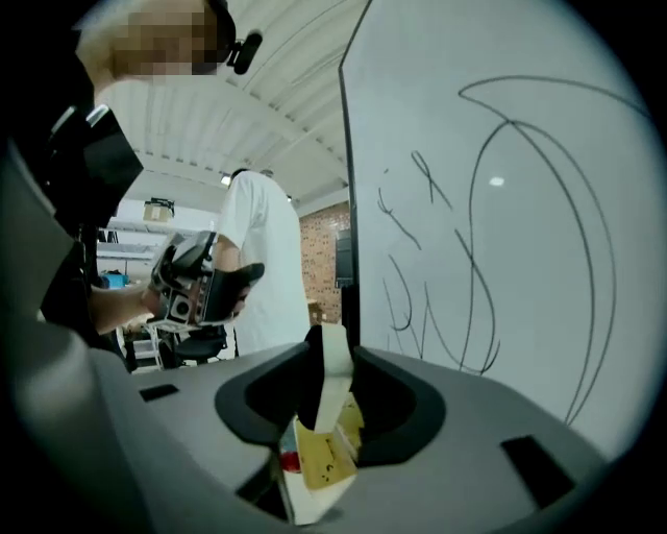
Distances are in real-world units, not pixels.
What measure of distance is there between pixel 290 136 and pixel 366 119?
190.1cm

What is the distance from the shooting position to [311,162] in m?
2.246

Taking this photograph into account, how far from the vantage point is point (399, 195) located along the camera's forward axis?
125 mm

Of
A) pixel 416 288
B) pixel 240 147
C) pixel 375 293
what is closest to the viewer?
pixel 416 288

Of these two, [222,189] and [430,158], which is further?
[222,189]

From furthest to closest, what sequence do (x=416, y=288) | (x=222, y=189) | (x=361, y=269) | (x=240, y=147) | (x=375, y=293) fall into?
(x=222, y=189) > (x=240, y=147) > (x=361, y=269) > (x=375, y=293) > (x=416, y=288)

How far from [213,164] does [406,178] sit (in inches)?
119.15

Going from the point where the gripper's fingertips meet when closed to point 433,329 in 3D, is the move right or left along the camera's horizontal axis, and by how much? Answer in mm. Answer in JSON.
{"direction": "right", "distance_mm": 76}

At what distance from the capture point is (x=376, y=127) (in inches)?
5.78

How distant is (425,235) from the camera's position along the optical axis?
0.101 m

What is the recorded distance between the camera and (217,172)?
2.102 meters

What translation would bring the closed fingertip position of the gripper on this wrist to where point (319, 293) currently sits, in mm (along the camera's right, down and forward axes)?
(-232, 491, 2834)

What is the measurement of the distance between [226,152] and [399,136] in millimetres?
2697

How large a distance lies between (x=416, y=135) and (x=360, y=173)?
0.345 feet

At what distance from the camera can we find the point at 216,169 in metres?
2.026

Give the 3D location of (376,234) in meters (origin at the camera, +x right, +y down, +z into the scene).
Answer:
(0.048, -0.033, 0.164)

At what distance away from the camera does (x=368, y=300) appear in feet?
0.596

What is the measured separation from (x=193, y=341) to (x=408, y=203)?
2097mm

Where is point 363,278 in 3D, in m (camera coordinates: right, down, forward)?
(0.039, 0.018, 0.196)

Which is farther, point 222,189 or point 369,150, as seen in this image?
point 222,189

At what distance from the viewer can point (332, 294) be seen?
2.739 m

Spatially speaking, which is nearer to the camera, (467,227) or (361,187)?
(467,227)

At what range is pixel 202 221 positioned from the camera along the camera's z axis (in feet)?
13.423

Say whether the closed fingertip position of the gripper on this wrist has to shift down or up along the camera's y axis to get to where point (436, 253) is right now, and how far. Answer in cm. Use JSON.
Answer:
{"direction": "up", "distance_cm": 6.0}

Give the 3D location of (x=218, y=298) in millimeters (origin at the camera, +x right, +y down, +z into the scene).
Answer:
(-176, 53, 211)

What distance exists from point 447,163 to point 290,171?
2.923 m

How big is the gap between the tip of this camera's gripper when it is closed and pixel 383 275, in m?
0.086
